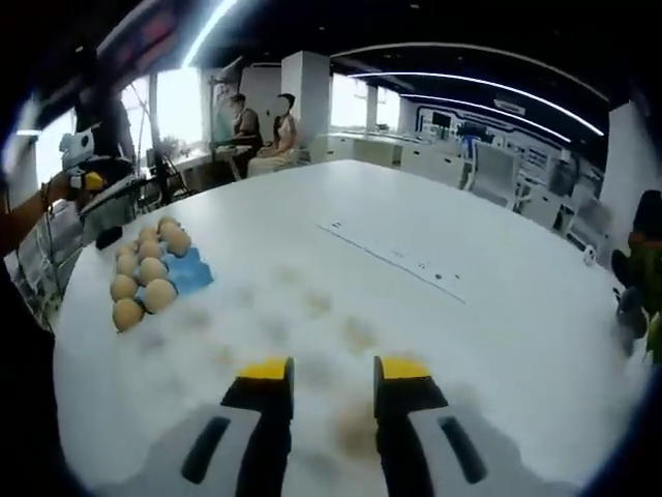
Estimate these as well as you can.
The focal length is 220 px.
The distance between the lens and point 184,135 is 10 feet.
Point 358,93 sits 16 feet from the camera.
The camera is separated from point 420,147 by 7 feet.
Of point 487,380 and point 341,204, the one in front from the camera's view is point 487,380.
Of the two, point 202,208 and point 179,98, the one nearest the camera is point 202,208.
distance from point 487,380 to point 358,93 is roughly 22 feet
